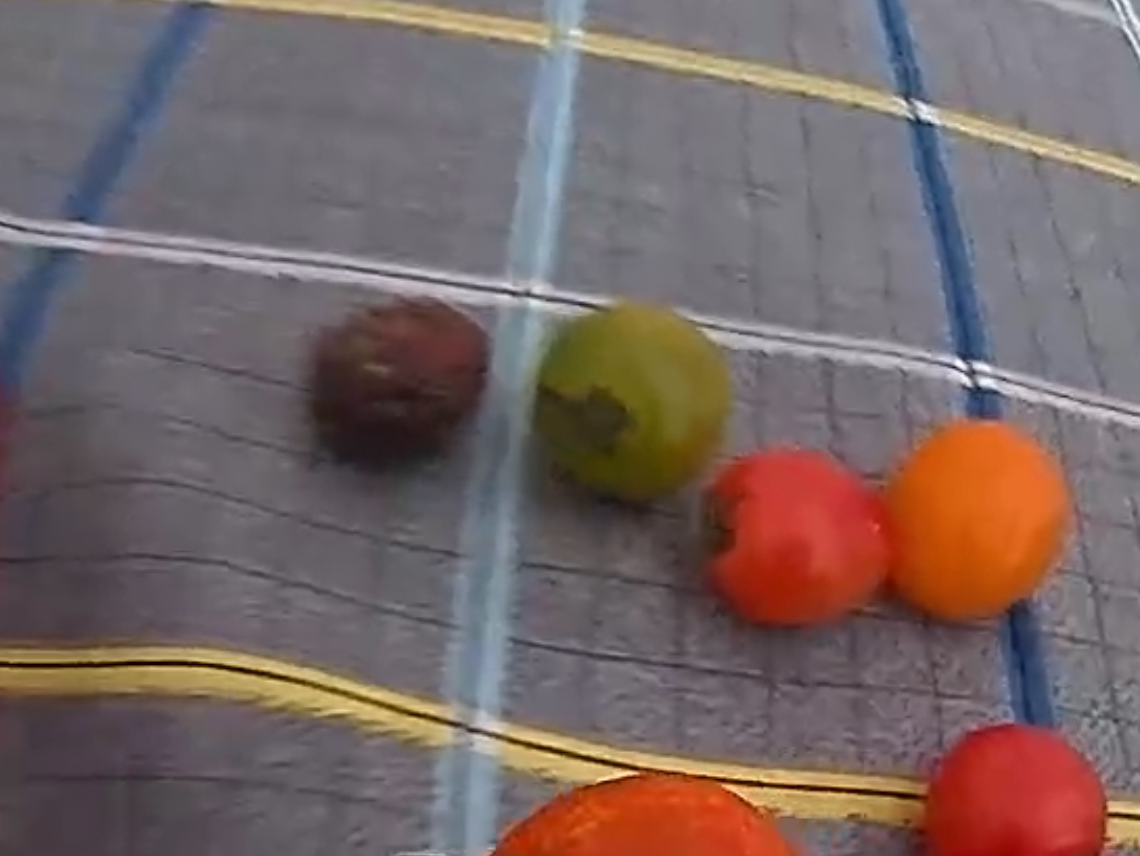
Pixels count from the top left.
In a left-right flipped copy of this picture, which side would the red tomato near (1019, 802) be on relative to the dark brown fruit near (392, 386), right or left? left
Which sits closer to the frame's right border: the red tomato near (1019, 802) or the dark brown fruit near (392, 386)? the red tomato
